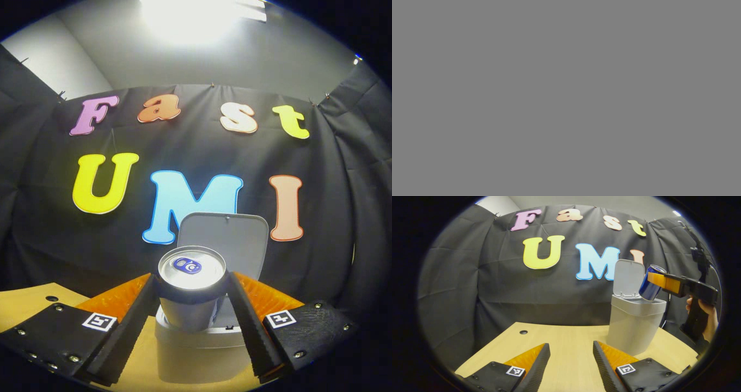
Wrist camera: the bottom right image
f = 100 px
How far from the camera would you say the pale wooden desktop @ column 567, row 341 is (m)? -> 0.532 m
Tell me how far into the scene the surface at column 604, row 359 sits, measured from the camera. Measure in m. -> 0.082 m
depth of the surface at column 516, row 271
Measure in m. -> 0.742 m
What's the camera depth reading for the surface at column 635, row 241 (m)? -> 0.754 m
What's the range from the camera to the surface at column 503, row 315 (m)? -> 0.779 m
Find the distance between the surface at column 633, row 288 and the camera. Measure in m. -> 0.475 m
